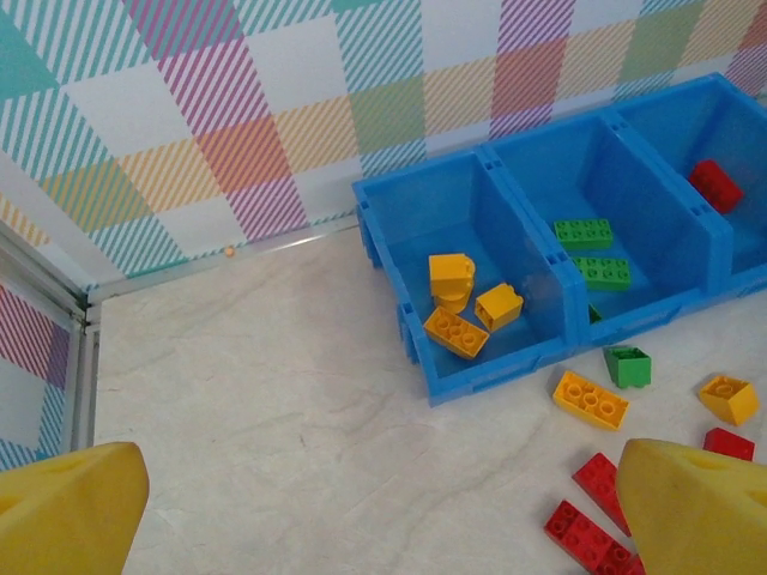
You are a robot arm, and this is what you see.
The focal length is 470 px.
Cutting the photo along a vertical line between the small green brick at x=629, y=365 and the yellow brick at x=499, y=306, which half, right or left, would the small green brick at x=629, y=365 end up in?
a: right
b: left
a
Which is nearer the right edge of the frame, the yellow brick at x=499, y=306 or the small green brick at x=629, y=365?
a: the small green brick
b: the yellow brick
a
